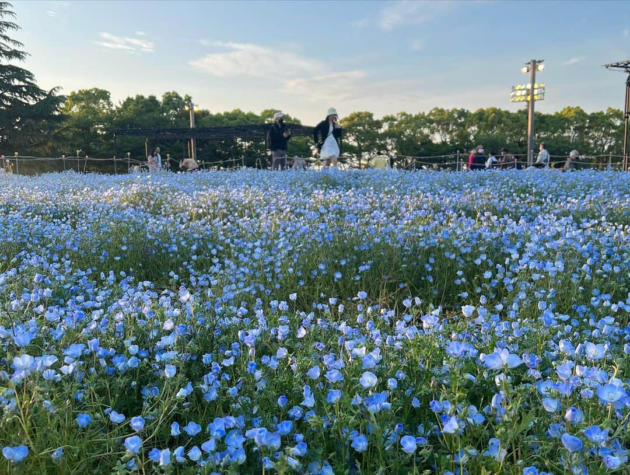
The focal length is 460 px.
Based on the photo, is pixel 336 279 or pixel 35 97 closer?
pixel 336 279

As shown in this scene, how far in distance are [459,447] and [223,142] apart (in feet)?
126

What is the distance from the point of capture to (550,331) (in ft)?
7.04

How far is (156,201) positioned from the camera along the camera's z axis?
23.7ft

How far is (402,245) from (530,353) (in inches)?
82.0

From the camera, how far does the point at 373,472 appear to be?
1.35 metres

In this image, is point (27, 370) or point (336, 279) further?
point (336, 279)

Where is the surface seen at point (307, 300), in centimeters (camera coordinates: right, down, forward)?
(-6, 48, 356)

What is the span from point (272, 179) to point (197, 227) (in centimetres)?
425

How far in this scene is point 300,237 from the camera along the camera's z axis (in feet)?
14.5

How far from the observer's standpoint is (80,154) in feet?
118

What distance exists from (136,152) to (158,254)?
1418 inches

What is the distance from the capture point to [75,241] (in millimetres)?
4426

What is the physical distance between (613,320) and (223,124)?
49.1 m

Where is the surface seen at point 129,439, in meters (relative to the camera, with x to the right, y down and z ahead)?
(-0.48, 0.52, 1.18)

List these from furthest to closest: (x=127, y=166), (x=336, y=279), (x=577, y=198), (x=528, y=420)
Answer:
(x=127, y=166), (x=577, y=198), (x=336, y=279), (x=528, y=420)

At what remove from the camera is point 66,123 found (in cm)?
3619

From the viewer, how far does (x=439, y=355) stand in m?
1.89

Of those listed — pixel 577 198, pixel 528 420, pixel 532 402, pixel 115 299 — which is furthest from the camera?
pixel 577 198

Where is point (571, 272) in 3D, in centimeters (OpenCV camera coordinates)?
(177, 24, 318)

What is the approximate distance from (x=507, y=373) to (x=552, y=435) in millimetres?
378

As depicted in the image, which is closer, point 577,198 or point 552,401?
point 552,401

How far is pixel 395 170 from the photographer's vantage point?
1104 cm
